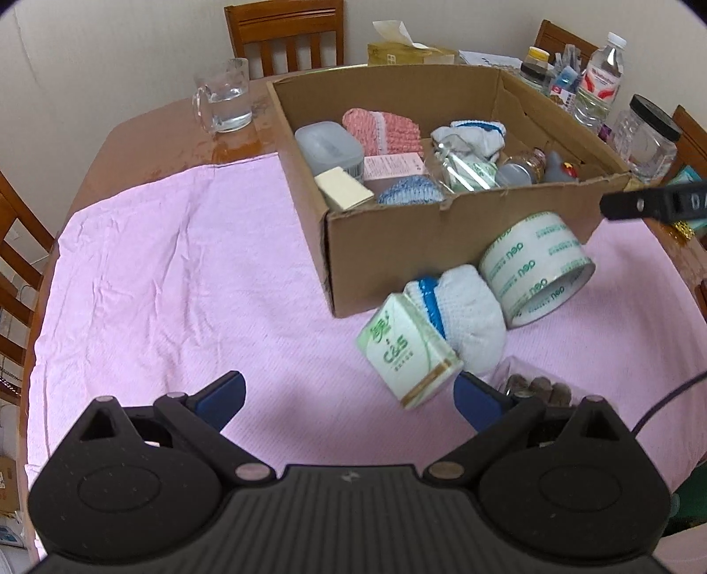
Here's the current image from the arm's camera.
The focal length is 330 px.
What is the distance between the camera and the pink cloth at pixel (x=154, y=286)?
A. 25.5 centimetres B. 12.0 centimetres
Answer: A
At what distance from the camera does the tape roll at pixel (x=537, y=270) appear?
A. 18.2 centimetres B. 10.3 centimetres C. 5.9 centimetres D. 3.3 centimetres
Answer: A
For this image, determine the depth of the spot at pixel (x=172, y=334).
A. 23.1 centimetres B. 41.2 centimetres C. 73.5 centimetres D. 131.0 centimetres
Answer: A
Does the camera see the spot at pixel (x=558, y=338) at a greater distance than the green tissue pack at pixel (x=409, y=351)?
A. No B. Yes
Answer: B
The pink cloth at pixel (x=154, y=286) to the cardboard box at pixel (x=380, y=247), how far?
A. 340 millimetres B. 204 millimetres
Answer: B
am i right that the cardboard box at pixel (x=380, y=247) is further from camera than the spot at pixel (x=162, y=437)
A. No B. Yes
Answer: B
